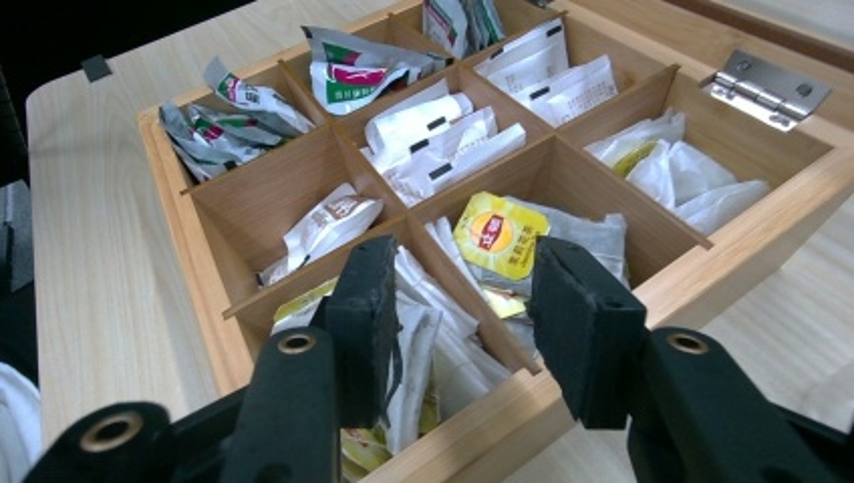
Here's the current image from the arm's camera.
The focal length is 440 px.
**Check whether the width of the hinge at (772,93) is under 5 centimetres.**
Yep.

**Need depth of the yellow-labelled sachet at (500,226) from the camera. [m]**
Roughly 0.165 metres.

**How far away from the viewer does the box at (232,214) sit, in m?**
Roughly 0.201 metres.

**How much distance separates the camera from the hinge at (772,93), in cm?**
Roughly 17.4 centimetres.

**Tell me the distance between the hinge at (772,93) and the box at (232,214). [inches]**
Roughly 9.2 inches.

